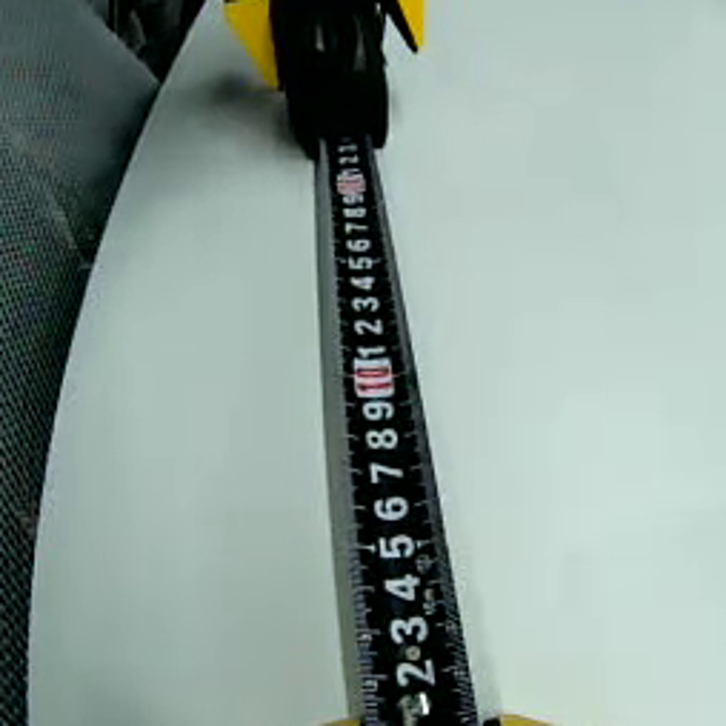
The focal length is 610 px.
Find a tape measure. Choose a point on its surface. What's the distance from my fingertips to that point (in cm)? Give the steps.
Where the fingertips would meet: pixel (446, 696), depth ≈ 12.5 cm
Tape measure: pixel (418, 710), depth ≈ 11.5 cm
Forward = object depth - fingertip depth = 11.5 - 12.5 = -1.0 cm
Right of the fingertips ≈ -0.6 cm
Down from the fingertips ≈ -0.2 cm
Total distance = sqrt(forward^2 + right^2 + down^2) = sqrt((-1.0)^2 + (-0.6)^2 + (-0.2)^2) = 1.2 cm
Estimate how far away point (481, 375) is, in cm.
17.6
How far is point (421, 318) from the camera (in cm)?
18.8
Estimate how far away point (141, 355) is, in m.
0.19
